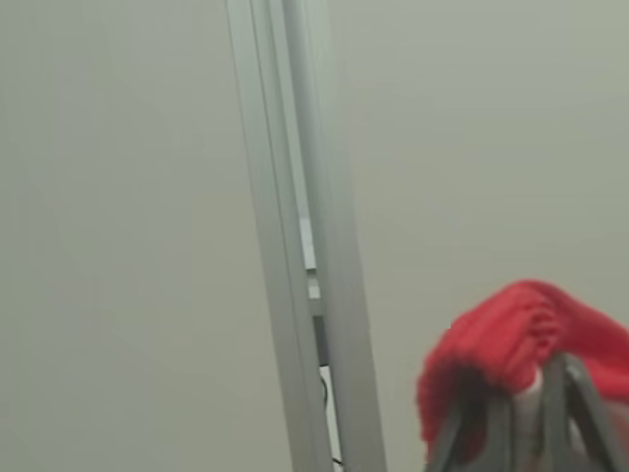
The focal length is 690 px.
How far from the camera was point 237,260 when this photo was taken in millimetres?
562

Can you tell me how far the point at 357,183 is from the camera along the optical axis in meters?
0.587

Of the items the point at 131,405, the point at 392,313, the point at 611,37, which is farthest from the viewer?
the point at 611,37

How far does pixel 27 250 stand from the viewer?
21.29 inches

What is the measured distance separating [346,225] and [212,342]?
135 millimetres

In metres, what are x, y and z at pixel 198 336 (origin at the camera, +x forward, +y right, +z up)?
(0.550, -0.081, -0.075)

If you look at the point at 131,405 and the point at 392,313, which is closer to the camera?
the point at 131,405

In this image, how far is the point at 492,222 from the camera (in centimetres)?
59.9

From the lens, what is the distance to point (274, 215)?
22.52 inches

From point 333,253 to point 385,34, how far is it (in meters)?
0.187

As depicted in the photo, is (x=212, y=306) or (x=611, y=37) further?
(x=611, y=37)

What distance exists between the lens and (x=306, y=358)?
0.564m

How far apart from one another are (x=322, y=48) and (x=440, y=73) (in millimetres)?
98

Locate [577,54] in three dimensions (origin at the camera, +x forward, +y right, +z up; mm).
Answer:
(627, 238, 173)

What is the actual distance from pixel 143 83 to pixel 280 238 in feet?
0.462

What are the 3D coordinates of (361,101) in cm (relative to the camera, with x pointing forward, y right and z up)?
(59.4, 3.9, 10.8)

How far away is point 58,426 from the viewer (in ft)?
1.732

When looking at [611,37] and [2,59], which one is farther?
[611,37]

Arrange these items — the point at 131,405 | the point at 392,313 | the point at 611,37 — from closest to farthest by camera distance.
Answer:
1. the point at 131,405
2. the point at 392,313
3. the point at 611,37

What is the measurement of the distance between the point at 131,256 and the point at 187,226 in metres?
0.043

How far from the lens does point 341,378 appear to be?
1.868 feet

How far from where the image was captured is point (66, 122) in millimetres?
554

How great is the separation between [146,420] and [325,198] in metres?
0.210
